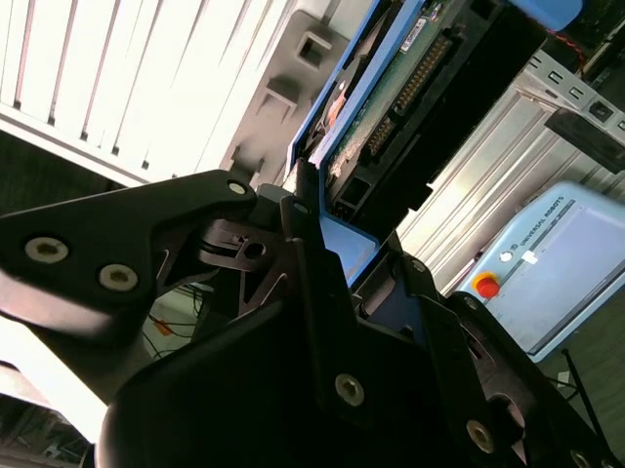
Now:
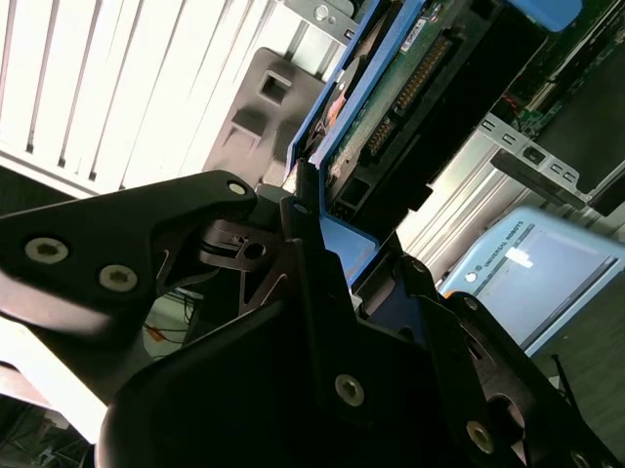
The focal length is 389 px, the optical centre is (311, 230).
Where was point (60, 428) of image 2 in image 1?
[65, 424]
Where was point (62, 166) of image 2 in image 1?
[84, 139]
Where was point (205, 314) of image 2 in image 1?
[216, 306]
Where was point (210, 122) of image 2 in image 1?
[240, 92]
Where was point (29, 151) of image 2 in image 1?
[51, 123]
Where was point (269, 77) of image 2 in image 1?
[307, 39]
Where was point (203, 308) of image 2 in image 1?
[213, 300]
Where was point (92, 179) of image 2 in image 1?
[115, 154]
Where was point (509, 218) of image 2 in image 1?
[548, 194]
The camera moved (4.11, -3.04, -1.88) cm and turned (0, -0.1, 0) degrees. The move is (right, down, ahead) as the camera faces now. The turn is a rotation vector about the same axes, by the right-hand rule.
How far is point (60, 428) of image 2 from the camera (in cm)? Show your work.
In image 1: (65, 424)
Lens distortion: small
Without the rotation = (65, 424) rotated by (0, 0.1, 0) degrees = (66, 424)
Shift in x = 66 - 60 = 6 px, too small to triangulate
Estimated depth ≈ 200.3 cm
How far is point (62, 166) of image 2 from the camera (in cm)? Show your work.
In image 1: (84, 139)
Lens distortion: small
Without the rotation = (84, 139) rotated by (0, 0.1, 0) degrees = (85, 139)
Shift in y = 139 - 166 = -27 px
Pixels from centre = 139 - 230 = -91 px
Depth = (focal length × move down - pixels from centre × move ahead) / shift = (389 × (-3.04) - (-91) × (-1.88)) / (-27) = (-1182.56 - 171.08) / (-27) = -1353.64 / (-27) = 50.1 cm
